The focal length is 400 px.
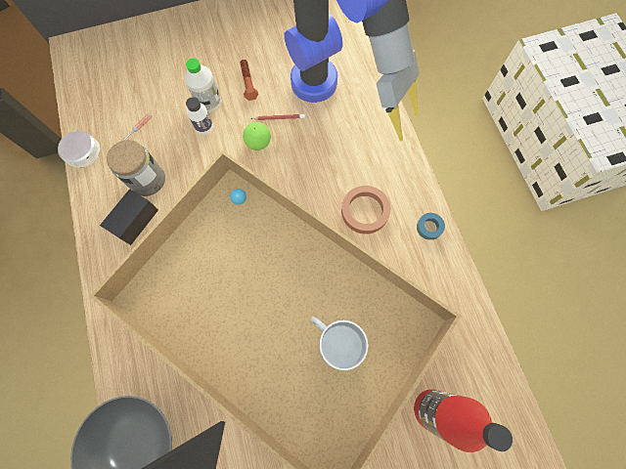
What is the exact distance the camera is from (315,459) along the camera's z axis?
2.462ft

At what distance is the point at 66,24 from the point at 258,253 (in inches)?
32.24

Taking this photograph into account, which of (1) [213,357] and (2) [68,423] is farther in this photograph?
(2) [68,423]

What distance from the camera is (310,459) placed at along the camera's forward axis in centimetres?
75.1

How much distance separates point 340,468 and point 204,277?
0.463m

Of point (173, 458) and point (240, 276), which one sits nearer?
point (173, 458)

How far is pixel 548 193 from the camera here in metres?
1.750

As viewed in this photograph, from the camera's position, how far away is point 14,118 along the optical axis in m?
1.684

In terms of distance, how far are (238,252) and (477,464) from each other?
2.059 ft

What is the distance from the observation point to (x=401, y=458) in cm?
75.1

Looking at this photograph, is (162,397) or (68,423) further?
(68,423)

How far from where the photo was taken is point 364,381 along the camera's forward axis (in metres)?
0.791

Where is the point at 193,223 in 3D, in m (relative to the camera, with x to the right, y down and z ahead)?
(-0.270, -0.025, 0.899)

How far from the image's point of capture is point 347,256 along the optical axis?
0.870 meters

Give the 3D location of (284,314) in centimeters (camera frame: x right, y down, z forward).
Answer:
(-6.0, 16.7, 83.4)

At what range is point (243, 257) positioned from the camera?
87.3 cm

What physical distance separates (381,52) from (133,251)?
0.597 m
